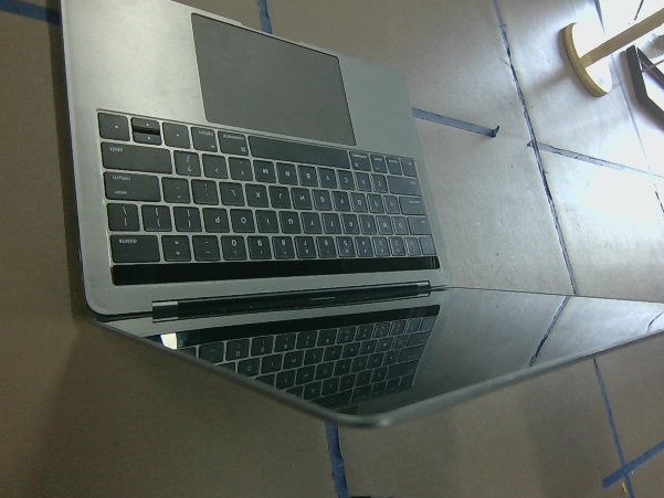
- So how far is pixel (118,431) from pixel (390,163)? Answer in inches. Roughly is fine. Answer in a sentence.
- Pixel (390,163) lies at a distance from pixel (118,431) of about 12 inches.
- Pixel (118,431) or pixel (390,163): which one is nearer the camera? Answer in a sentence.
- Of pixel (118,431) and pixel (390,163), the one in front from the camera's view is pixel (118,431).
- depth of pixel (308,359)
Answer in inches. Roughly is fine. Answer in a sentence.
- In camera coordinates, pixel (308,359) has a depth of 7 inches.
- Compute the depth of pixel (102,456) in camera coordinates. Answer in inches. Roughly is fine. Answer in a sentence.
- The camera depth at pixel (102,456) is 10 inches.
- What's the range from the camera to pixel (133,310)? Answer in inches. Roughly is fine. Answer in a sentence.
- In this image, the depth of pixel (133,310) is roughly 11 inches.
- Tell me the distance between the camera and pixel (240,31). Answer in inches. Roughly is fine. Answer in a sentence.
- The distance from the camera to pixel (240,31) is 15 inches.
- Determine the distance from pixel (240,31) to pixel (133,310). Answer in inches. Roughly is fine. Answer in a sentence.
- From pixel (240,31) to pixel (133,310) it is 9 inches.
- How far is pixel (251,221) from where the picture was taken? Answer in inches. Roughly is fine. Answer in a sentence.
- Along the camera's viewing axis, pixel (251,221) is 14 inches out.
